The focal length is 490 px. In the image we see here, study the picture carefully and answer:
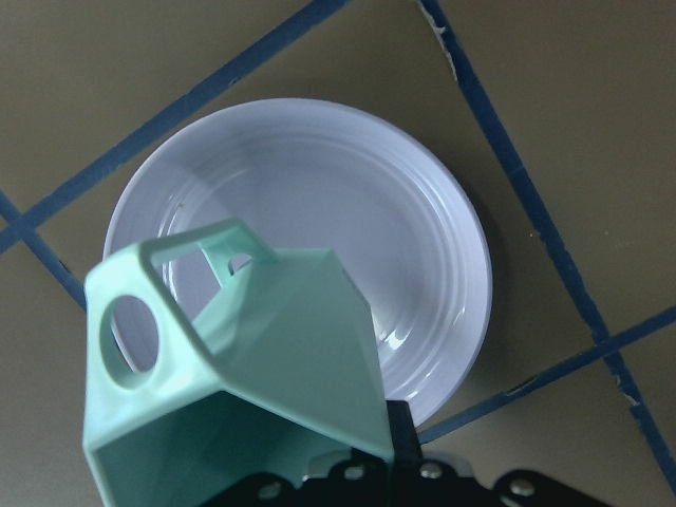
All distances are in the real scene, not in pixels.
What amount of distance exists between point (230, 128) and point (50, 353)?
0.185 metres

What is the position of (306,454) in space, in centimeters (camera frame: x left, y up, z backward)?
(1.2, -7.3, -18.0)

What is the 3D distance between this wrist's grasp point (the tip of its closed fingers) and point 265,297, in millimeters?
58

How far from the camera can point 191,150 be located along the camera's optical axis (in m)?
0.237

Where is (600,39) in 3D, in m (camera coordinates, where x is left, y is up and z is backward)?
(-0.124, 0.103, -0.233)

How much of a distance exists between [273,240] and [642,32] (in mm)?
208

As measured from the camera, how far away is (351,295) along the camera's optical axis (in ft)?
0.685

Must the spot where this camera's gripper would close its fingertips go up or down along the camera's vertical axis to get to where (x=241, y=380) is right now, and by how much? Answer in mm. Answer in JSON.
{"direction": "up", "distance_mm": 27}

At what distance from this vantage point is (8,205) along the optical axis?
267 millimetres

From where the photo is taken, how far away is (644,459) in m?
0.314

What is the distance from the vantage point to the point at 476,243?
245mm

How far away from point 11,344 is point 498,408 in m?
0.300

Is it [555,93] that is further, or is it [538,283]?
[538,283]

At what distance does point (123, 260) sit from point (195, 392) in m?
0.043

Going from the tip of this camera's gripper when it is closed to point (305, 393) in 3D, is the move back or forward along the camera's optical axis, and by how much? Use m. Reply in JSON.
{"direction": "back", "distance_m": 0.031}

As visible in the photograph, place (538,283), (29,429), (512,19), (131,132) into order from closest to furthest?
(512,19), (131,132), (538,283), (29,429)

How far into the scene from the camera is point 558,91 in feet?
0.791

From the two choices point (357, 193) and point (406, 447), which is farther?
point (357, 193)

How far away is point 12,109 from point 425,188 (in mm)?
215

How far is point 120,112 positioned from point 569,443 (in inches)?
12.91

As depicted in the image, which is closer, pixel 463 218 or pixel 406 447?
pixel 406 447

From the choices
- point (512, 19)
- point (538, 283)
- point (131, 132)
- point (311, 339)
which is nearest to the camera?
point (311, 339)

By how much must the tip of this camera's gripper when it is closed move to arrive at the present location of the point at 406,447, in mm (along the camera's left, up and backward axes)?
(-4, 8, 33)

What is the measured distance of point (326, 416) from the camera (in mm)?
127

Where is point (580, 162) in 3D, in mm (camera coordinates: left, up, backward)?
(-123, 48, -252)

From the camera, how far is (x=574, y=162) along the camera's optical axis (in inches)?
9.93

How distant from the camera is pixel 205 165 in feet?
0.808
